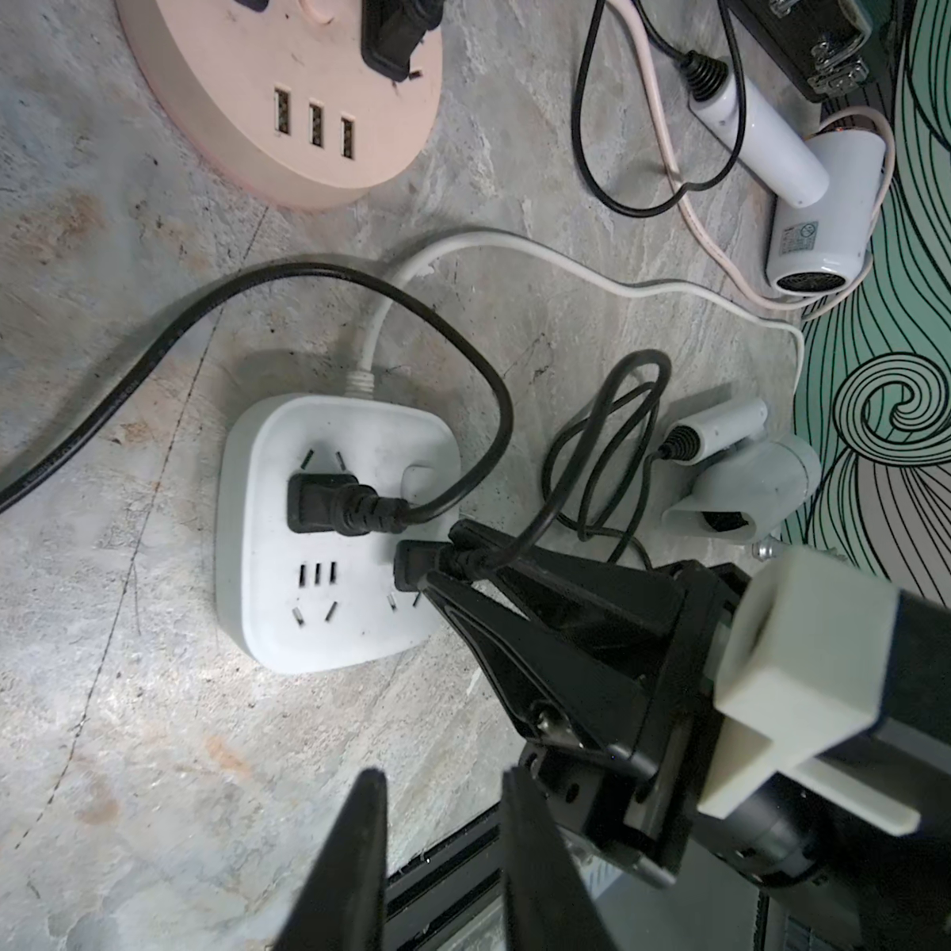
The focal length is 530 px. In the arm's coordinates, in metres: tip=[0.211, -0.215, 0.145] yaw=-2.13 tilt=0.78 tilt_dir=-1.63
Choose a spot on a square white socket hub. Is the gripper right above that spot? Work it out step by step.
Square white socket hub: pixel (313, 609)
Where the gripper would land: (214, 606)
Offset right in the picture ≈ 0.030 m
Offset up in the picture ≈ -0.005 m
Picture right, in the arm's axes = (cos(yaw), sin(yaw)) = (cos(-2.13), sin(-2.13)) = (-0.531, -0.848)
Picture up, in the arm's axes = (-sin(yaw), cos(yaw)) = (0.848, -0.531)
Move = offset right * picture right + offset up * picture up = 0.030 * (-0.531, -0.848) + (-0.005) * (0.848, -0.531) = (-0.020, -0.023) m
Target = tip + move = (0.211, -0.215) + (-0.020, -0.023) = (0.191, -0.238) m
Length of the move = sqrt((-0.020)^2 + (-0.023)^2) = 0.030 m
Lined up (within 0.02 m)? 0.030 >= 0.02, so no
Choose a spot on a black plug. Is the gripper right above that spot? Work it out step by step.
Black plug: pixel (387, 37)
Where the gripper would land: (214, 606)
Offset right in the picture ≈ 0.057 m
Offset up in the picture ≈ 0.180 m
Picture right, in the arm's axes = (cos(yaw), sin(yaw)) = (cos(-2.13), sin(-2.13)) = (-0.531, -0.848)
Picture up, in the arm's axes = (-sin(yaw), cos(yaw)) = (0.848, -0.531)
Move = offset right * picture right + offset up * picture up = 0.057 * (-0.531, -0.848) + 0.180 * (0.848, -0.531) = (0.122, -0.144) m
Target = tip + move = (0.211, -0.215) + (0.122, -0.144) = (0.333, -0.359) m
Length of the move = sqrt(0.122^2 + (-0.144)^2) = 0.189 m
Lined up (within 0.02 m)? 0.189 >= 0.02, so no
